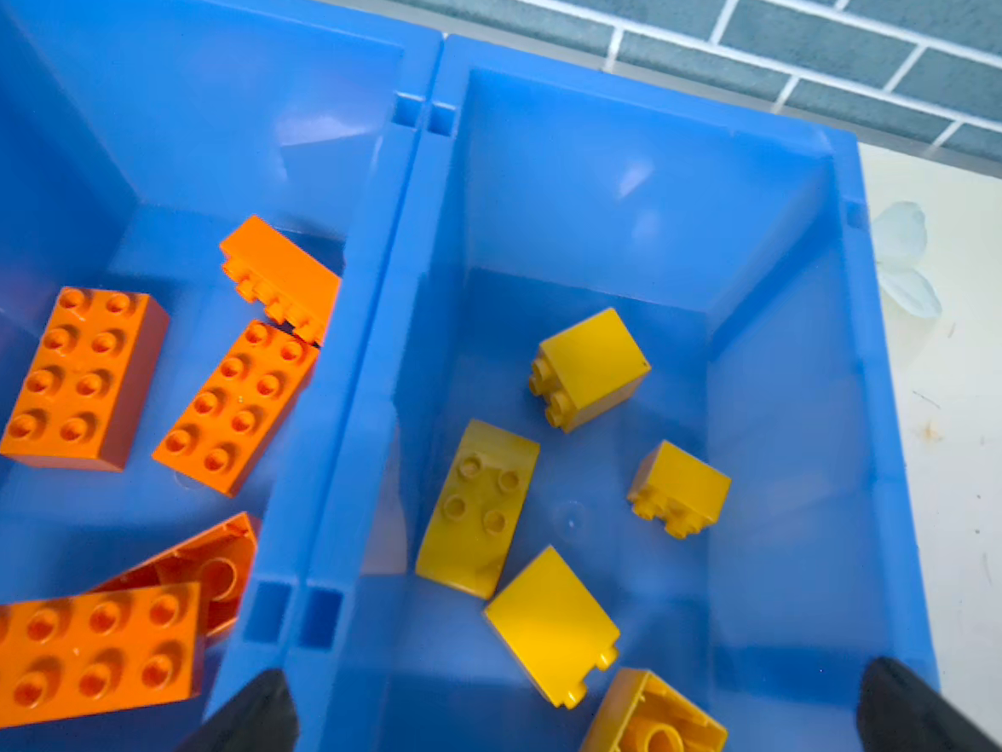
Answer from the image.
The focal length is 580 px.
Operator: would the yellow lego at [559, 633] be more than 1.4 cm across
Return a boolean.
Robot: true
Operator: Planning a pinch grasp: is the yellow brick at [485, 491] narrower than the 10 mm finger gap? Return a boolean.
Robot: false
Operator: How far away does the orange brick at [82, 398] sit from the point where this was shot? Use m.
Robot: About 0.210 m from the camera.
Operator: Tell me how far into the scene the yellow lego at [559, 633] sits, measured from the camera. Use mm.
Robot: About 203 mm from the camera.
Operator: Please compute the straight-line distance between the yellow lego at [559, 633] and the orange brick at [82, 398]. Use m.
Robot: approx 0.191 m
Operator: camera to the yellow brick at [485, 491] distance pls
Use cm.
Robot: The yellow brick at [485, 491] sits about 23.1 cm away.
